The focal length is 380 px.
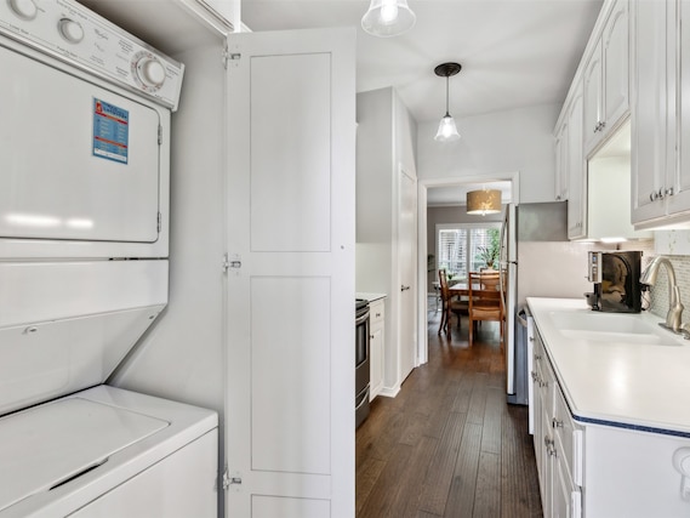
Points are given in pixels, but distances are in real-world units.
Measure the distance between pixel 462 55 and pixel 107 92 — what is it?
230 centimetres

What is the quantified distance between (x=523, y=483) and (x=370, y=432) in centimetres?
98

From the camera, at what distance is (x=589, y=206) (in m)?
2.16

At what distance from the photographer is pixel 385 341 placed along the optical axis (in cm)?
329

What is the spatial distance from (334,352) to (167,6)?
4.18ft

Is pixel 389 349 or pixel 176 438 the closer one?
pixel 176 438

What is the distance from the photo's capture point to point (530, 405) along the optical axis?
2466 mm

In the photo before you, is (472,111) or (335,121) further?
(472,111)

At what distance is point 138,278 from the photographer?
4.36ft

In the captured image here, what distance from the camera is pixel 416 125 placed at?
4.00 metres

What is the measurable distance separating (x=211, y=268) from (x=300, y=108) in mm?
684

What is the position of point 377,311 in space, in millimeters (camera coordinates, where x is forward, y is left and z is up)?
(3040, -263, -422)

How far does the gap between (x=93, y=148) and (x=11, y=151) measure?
8.9 inches

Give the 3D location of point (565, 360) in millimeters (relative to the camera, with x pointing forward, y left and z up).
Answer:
(1255, -732, -338)

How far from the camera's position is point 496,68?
2.82m

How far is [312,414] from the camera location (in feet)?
4.50

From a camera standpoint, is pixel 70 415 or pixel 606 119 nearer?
pixel 70 415

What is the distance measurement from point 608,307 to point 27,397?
2809 mm

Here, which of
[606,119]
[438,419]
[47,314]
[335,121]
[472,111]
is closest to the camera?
[47,314]

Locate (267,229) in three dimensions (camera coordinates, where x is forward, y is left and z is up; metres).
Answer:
(1.37, 0.28, 0.11)

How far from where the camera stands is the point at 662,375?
112 centimetres

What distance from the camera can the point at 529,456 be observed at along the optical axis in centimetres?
228

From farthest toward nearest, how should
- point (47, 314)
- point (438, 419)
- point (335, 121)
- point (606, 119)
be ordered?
point (438, 419) → point (606, 119) → point (335, 121) → point (47, 314)
